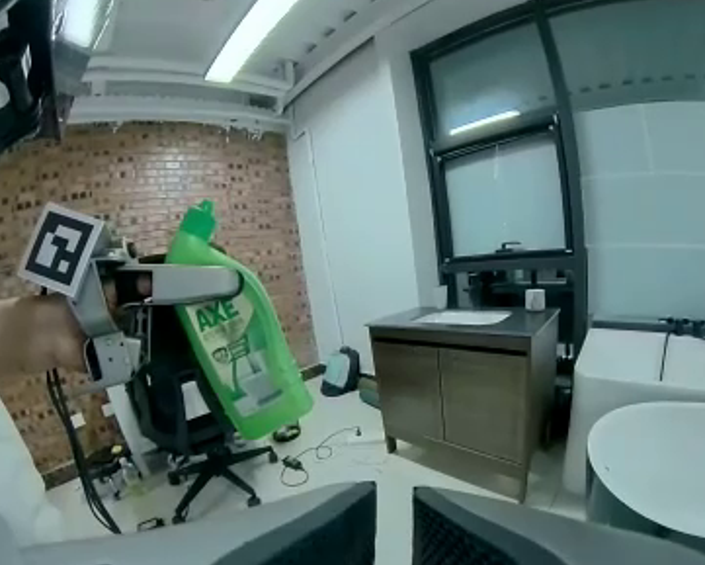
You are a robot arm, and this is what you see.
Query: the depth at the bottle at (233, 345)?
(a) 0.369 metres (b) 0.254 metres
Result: b
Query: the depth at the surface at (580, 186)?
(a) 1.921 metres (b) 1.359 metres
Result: b
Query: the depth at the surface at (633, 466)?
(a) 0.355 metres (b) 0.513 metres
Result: b
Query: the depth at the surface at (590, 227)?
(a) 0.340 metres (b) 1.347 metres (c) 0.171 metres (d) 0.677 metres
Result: b
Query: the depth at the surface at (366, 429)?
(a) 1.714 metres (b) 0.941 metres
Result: a
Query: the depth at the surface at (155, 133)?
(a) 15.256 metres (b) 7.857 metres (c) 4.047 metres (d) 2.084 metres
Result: d
